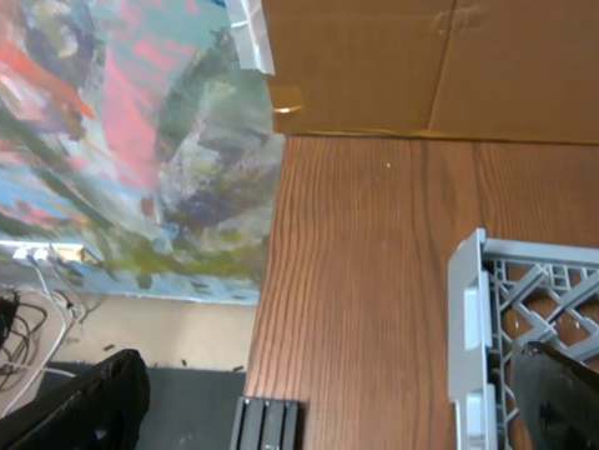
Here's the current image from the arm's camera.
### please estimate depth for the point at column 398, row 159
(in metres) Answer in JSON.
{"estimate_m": 0.544}

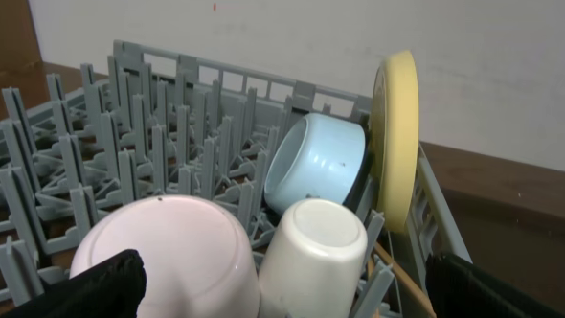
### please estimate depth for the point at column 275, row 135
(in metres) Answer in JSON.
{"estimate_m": 0.340}

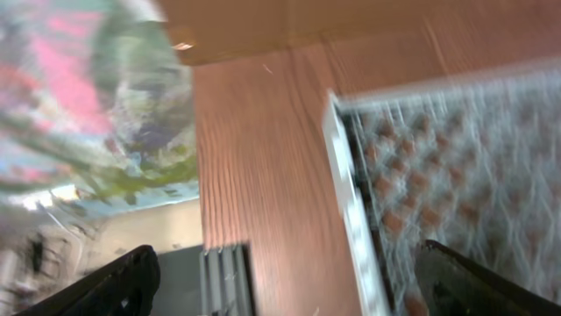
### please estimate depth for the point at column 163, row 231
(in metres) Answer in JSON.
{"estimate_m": 1.295}

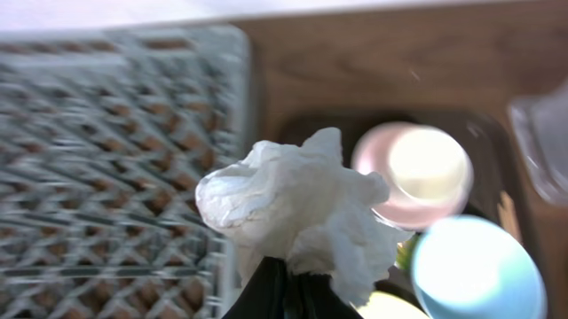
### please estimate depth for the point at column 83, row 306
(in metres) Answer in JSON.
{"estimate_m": 0.312}

